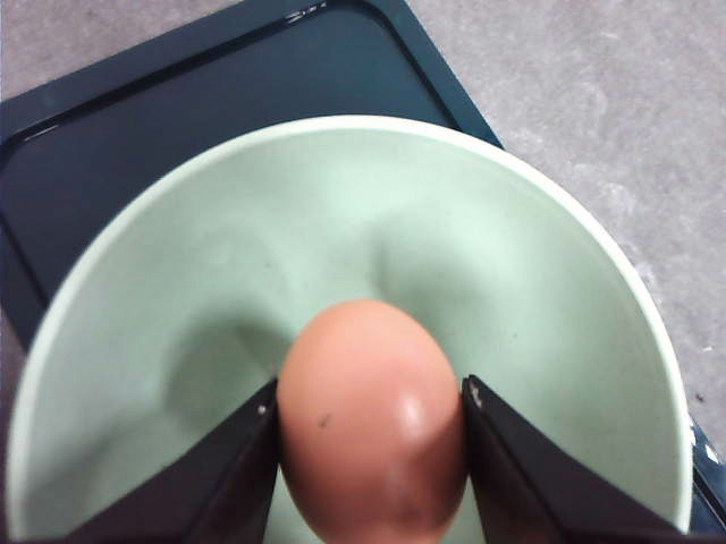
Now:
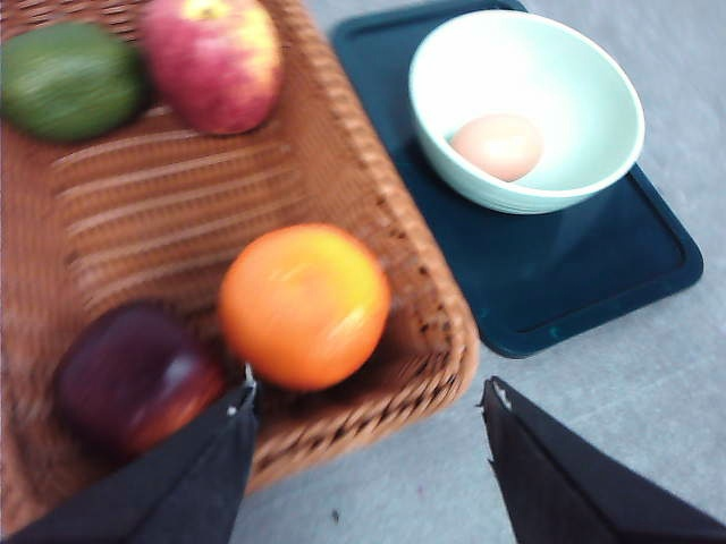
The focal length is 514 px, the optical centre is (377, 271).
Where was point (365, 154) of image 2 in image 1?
out of view
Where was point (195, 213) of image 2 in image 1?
out of view
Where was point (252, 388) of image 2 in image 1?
on the gripper
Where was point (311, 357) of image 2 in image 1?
out of view
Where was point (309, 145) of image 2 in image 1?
out of view
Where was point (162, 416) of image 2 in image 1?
out of view
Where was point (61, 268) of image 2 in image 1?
out of view
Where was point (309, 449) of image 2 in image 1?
out of view
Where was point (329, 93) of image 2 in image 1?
out of view
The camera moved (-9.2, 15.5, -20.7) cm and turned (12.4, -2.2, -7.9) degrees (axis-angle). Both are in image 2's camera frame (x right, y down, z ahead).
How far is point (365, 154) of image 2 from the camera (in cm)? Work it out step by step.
In image 1: out of view, so can't triangulate
Depth by eye ≈ 26.5 cm
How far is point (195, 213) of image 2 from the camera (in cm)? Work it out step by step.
In image 1: out of view, so can't triangulate
Depth by eye ≈ 29.5 cm
